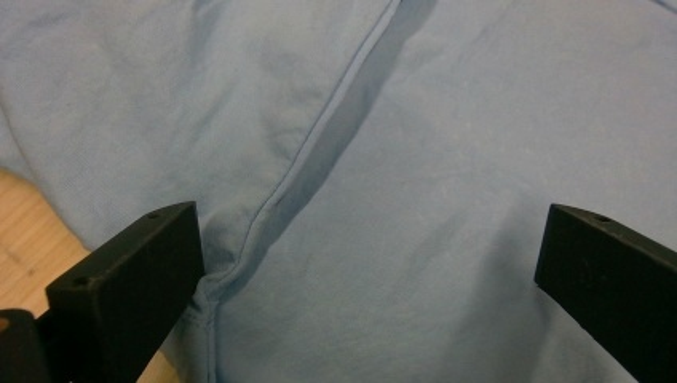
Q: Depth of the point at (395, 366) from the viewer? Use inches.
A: 4.0 in
